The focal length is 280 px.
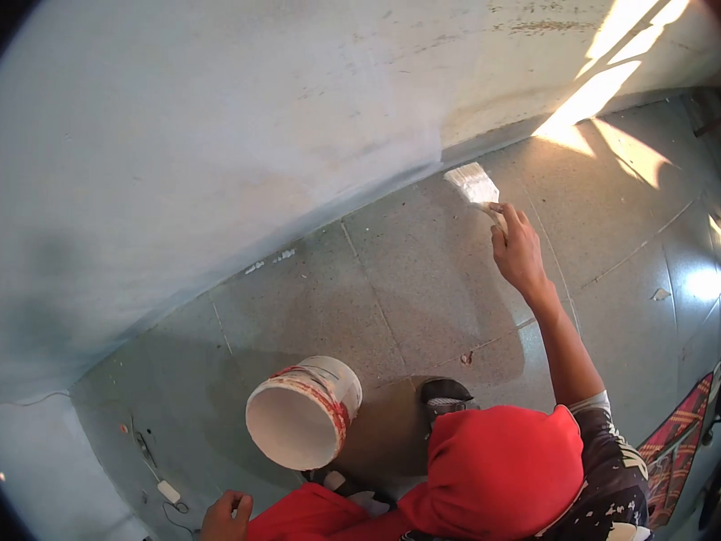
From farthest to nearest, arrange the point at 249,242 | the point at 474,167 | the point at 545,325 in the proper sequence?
the point at 249,242 > the point at 474,167 > the point at 545,325

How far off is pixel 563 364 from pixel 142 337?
3.664ft

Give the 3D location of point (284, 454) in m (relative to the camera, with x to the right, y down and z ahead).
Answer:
(-0.140, 0.332, 0.408)

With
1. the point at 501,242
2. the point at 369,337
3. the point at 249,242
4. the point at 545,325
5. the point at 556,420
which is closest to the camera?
the point at 556,420

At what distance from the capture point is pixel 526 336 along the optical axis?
0.491 metres

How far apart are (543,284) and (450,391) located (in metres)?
0.281

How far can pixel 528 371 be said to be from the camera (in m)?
0.485

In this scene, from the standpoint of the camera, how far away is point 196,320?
2.124 feet

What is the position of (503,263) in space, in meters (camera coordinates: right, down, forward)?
(0.215, -0.012, 0.376)

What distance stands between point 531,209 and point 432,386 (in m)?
0.430

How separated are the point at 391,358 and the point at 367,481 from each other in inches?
12.48

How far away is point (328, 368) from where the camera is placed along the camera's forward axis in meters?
0.516

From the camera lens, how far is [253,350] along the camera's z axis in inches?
24.17

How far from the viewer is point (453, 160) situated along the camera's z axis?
52.2cm

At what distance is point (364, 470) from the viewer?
0.520 metres

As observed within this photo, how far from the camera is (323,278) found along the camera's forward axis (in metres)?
0.585

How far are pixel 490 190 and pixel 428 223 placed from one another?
0.152 metres

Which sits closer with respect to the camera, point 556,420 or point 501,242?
point 556,420

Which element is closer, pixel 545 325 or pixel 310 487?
pixel 545 325

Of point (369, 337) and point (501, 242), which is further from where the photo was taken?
point (369, 337)

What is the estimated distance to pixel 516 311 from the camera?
0.498 metres

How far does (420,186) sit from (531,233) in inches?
10.33

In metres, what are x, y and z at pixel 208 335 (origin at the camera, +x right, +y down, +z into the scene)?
(-0.403, 0.171, 0.639)
